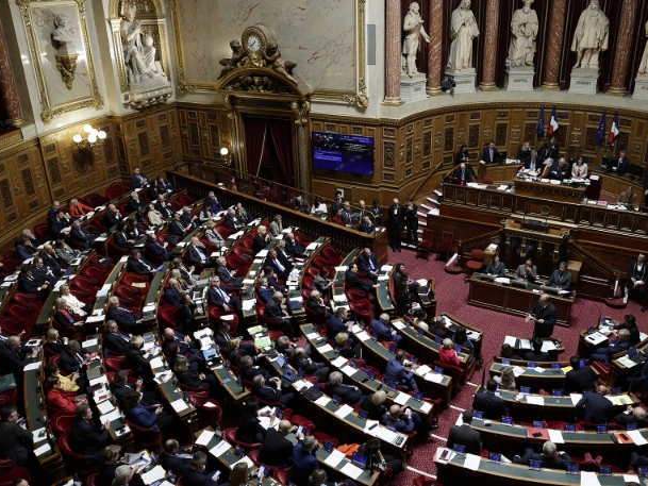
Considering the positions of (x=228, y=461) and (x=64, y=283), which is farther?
(x=64, y=283)

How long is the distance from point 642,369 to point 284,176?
511 inches

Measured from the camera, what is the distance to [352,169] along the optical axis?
18.8 m

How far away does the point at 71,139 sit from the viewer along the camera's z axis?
1770 cm

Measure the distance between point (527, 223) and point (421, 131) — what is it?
510 cm

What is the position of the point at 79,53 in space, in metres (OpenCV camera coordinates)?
(-7.32, -5.67, 17.59)

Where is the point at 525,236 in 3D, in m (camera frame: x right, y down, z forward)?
(5.43, -0.17, 15.65)

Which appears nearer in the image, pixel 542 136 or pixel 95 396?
pixel 95 396

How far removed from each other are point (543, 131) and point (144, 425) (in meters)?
16.1

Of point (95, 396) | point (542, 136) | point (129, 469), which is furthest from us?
point (542, 136)

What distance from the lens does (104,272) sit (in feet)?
46.2

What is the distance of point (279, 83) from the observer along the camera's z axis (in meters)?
19.0

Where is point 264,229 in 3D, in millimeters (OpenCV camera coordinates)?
(-1607, -374, 15801)

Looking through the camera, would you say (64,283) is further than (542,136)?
No

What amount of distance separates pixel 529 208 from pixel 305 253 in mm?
6523

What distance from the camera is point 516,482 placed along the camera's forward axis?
26.3ft

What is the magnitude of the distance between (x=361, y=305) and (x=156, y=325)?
14.7ft

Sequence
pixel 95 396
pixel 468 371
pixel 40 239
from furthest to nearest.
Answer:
pixel 40 239, pixel 468 371, pixel 95 396

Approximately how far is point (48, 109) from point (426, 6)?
39.6ft

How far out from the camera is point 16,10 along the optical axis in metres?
15.4

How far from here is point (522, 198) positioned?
54.2ft

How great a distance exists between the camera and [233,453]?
8639mm

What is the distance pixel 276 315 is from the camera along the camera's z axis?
12455mm
